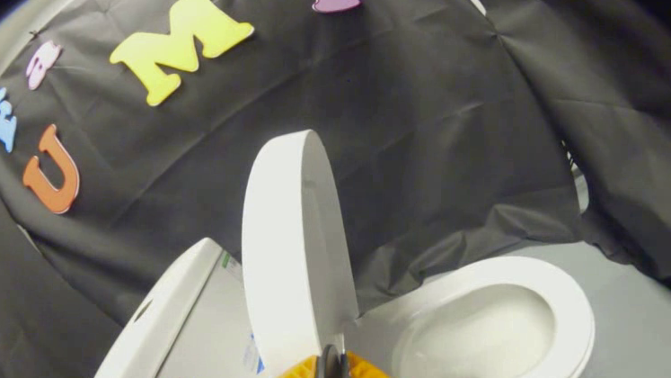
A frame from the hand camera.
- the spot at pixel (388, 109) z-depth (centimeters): 92
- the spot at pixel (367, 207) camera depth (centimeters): 103
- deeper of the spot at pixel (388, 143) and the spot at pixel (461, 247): spot at pixel (461, 247)
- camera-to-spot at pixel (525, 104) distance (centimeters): 79
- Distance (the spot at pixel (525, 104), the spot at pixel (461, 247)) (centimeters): 71
